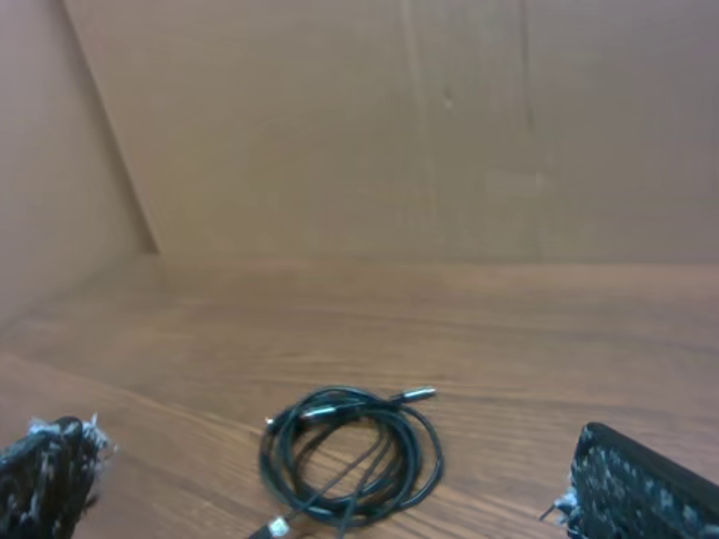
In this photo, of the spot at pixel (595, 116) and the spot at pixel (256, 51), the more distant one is the spot at pixel (256, 51).
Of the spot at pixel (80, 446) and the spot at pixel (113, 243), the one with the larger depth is the spot at pixel (113, 243).
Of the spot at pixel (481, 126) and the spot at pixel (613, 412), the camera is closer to the spot at pixel (613, 412).
